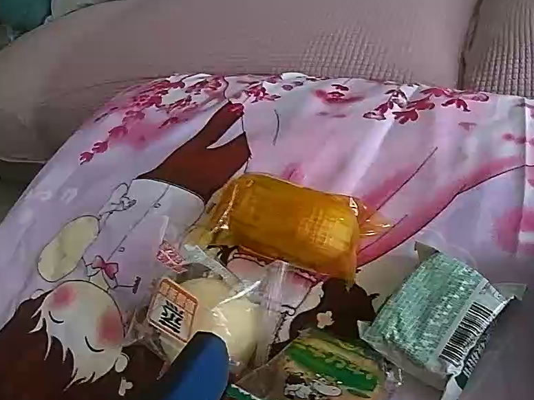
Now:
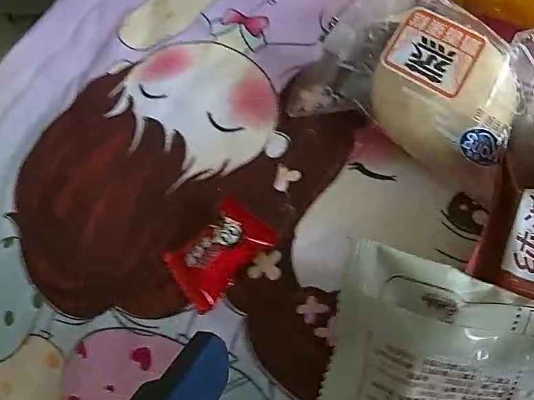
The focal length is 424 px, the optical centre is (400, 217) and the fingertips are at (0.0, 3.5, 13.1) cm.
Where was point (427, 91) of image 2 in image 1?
[173, 338]
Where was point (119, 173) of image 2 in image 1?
[38, 373]
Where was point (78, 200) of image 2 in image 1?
[16, 389]
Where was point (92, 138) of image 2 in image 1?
[23, 347]
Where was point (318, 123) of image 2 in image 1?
[144, 347]
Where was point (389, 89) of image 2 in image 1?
[156, 336]
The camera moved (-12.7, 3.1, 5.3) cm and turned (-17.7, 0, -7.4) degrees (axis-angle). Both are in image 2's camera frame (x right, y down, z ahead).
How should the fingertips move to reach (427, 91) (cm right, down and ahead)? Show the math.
Match in image 1: (173, 338)
Lens distortion: too large to triangulate
Estimated depth ≈ 14.0 cm
Right of the camera = (x - centre x) * depth / focal length = (427 - 400) * 14.0 / 424 = 0.9 cm
Down from the camera = (y - centre y) * depth / focal length = (91 - 217) * 14.0 / 424 = -4.2 cm
Offset = (right, down, depth) - fingertips = (0.9, -4.2, 14.0) - (0.0, 3.5, 13.1) = (0.9, -7.7, 0.9) cm
Would closing now pinch that exact spot? no
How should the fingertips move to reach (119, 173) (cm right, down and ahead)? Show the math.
Match in image 1: (38, 373)
Lens distortion: too large to triangulate
Estimated depth ≈ 15.7 cm
Right of the camera ≈ -12.4 cm
Down from the camera ≈ -2.0 cm
Offset = (right, down, depth) - fingertips = (-12.4, -2.0, 15.7) - (0.0, 3.5, 13.1) = (-12.4, -5.5, 2.6) cm
Would closing now pinch that exact spot? no
